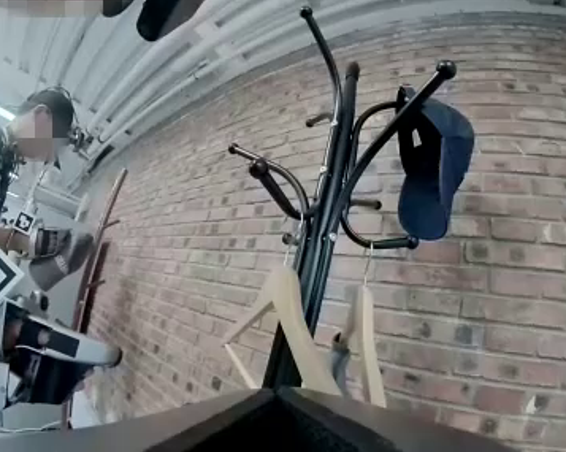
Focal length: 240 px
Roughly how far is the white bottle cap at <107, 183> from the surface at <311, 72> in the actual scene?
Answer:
I can't answer that: there isn't a white bottle cap in the photo.
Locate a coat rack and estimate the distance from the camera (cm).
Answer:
<330, 154>, 36.1 cm
